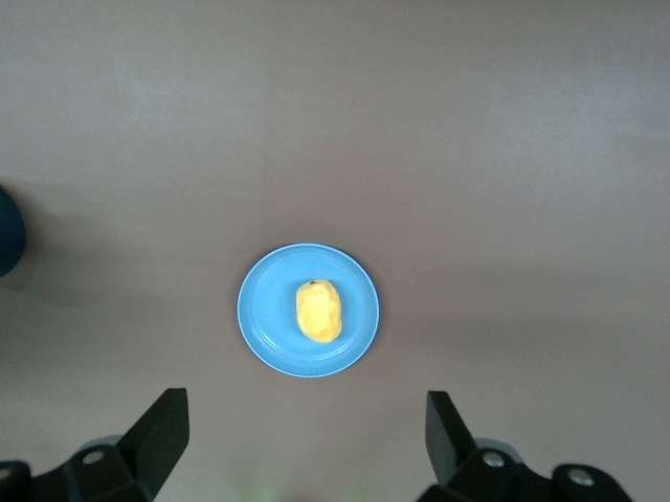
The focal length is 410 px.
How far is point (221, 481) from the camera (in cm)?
65.5
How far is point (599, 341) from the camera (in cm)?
59.6
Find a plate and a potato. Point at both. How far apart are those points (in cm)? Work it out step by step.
Plate: at (262, 313), depth ≈ 58.7 cm
Potato: at (317, 311), depth ≈ 54.2 cm
Offset in the image plane ≈ 8.3 cm
Depth offset = 58.7 - 54.2 = 4.5 cm
Total distance = sqrt(offset in the image plane^2 + depth offset^2) = sqrt(8.3^2 + 4.5^2) = 9.4 cm
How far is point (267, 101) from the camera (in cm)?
53.4
